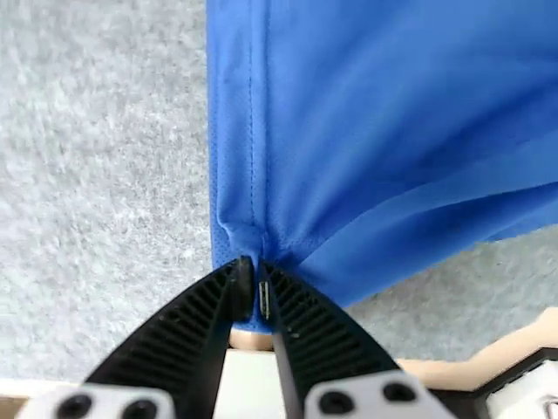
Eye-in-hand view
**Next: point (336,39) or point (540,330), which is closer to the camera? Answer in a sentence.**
Point (336,39) is closer to the camera.

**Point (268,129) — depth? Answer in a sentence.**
It's about 165 mm away.

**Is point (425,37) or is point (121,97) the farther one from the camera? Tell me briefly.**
Looks like point (121,97).

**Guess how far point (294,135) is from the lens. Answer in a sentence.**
Point (294,135) sits about 167 mm away.

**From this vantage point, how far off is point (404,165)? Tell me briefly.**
Roughly 174 mm from the viewpoint.

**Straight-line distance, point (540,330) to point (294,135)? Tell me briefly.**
roughly 211 mm

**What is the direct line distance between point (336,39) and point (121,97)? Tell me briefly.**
Estimated: 97 mm.

